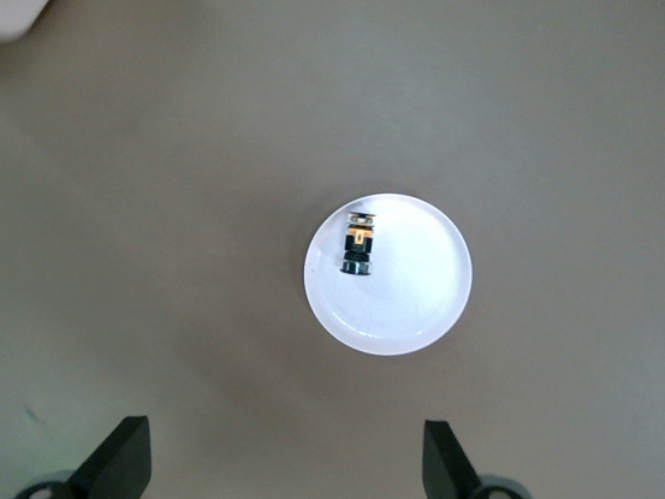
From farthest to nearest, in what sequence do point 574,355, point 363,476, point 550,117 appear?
point 363,476 → point 574,355 → point 550,117

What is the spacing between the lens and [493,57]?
487mm

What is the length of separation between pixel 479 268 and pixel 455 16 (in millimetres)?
267

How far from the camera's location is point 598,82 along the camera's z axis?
483 millimetres

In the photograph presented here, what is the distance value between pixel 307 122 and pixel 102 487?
448 millimetres

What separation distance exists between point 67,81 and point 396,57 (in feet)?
1.214

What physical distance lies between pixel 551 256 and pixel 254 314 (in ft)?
1.134

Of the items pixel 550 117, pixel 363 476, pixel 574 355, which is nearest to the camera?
pixel 550 117

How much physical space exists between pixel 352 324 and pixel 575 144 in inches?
12.15

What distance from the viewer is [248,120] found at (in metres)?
0.518

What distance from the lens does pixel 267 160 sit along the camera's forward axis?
1.720 feet

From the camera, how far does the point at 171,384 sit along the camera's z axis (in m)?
0.582

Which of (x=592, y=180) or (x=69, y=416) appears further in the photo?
(x=69, y=416)

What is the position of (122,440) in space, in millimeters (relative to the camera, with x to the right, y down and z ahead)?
(-59, 54, 128)

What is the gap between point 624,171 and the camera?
19.53 inches

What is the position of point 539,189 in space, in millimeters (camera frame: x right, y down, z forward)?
(222, -64, 506)

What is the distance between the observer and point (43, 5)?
504mm

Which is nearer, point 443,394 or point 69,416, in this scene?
point 443,394

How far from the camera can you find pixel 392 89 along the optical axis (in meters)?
0.500

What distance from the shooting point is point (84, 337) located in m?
0.580

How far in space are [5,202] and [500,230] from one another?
58.8 centimetres

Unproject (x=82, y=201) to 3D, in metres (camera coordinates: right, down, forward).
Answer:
(-0.300, -0.057, 0.549)
